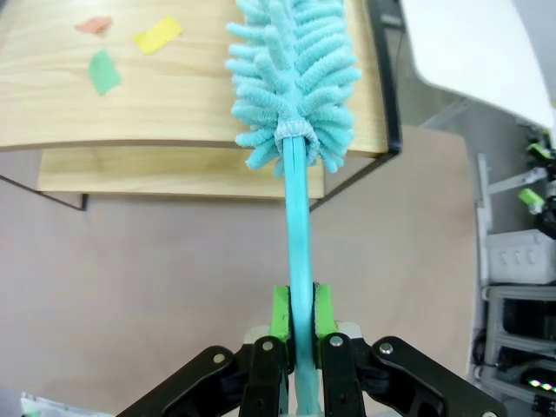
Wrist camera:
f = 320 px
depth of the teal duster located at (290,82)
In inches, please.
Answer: 5.4 in
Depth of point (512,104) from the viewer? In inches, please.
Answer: 28.5 in
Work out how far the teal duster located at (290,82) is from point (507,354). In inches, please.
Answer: 79.8 in
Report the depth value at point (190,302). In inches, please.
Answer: 20.1 in
